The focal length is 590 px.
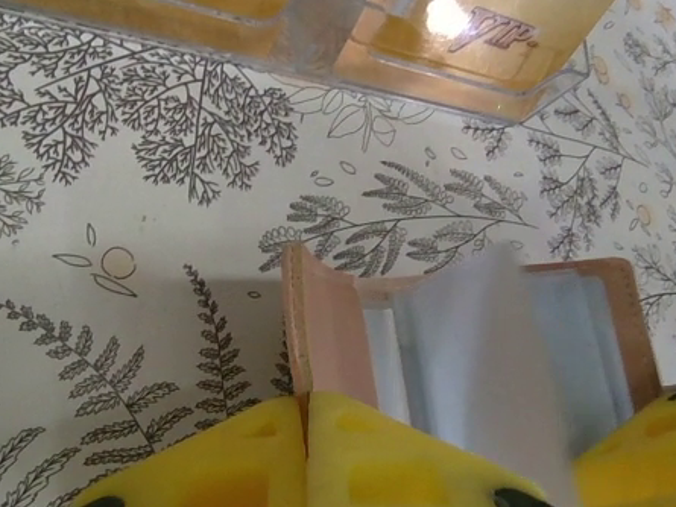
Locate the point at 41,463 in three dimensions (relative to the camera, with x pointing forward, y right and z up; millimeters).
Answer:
(112, -57, -40)

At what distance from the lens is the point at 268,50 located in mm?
157

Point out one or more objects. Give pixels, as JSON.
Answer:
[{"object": "clear rack", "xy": [330, 5]}]

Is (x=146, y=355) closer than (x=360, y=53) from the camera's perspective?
Yes

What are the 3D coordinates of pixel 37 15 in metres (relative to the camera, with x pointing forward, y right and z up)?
(0.129, -0.070, 0.055)

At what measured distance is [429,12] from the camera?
0.17 metres

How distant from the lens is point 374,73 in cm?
17.4

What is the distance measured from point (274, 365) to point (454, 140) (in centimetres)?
10.2

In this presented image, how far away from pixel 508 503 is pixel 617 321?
142 millimetres

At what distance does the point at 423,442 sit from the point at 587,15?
166 mm

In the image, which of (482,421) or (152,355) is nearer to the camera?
(152,355)

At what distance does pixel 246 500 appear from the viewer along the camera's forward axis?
0.242 feet

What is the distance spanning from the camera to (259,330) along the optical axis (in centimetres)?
14.4

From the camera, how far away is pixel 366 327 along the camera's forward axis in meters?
0.14

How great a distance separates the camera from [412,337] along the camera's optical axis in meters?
0.15

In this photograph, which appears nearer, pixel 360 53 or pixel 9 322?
pixel 9 322

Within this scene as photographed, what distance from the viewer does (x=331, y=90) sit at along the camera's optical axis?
0.17 metres

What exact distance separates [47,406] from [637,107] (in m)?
0.27
